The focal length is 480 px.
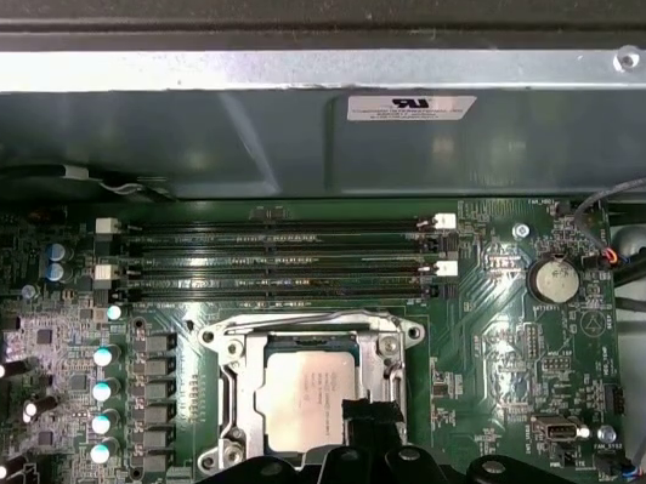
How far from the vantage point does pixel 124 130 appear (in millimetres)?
143

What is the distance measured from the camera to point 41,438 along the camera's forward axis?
0.219m

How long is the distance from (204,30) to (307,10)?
0.056ft

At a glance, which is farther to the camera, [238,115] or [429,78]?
[238,115]

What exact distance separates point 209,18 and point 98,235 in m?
0.161

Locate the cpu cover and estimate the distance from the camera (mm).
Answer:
(234,357), 215 mm

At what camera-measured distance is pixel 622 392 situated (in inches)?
8.34

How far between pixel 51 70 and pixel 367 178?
13.2cm

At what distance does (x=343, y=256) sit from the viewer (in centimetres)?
22.3

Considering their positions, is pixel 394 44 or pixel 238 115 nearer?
pixel 394 44

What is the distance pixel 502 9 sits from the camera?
77 mm

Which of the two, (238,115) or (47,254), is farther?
(47,254)

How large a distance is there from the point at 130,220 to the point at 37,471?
11.4 cm

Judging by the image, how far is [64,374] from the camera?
221 millimetres

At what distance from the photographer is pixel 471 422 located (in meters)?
0.217

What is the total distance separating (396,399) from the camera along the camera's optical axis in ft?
0.693

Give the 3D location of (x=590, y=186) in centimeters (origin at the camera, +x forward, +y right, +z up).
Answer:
(20.4, 11.7, 2.4)

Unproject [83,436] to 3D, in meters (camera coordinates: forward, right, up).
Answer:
(0.219, -0.108, -0.087)
